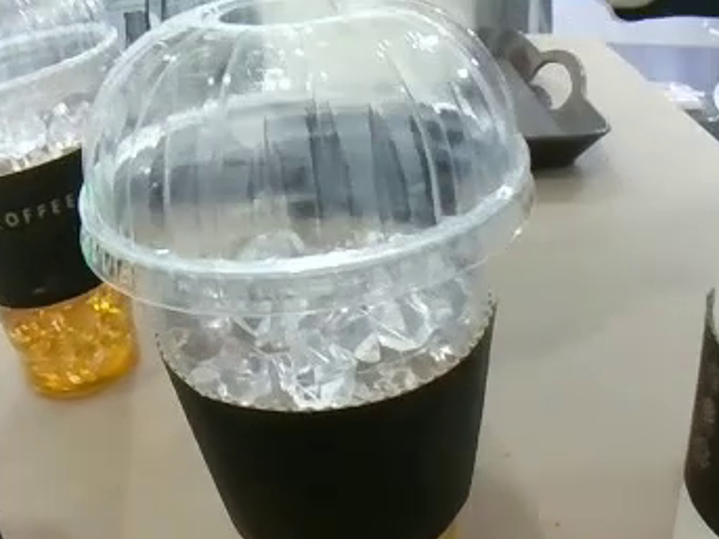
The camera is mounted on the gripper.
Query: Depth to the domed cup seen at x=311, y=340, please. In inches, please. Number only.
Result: 5.1
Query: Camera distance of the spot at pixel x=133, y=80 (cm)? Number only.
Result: 13.3
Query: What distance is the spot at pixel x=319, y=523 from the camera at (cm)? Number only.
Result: 16.3
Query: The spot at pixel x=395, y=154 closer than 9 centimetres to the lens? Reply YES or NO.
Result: NO.
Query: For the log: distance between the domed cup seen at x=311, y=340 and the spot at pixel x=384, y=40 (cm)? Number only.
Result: 5.3
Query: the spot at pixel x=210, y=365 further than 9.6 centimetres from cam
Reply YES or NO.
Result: YES.
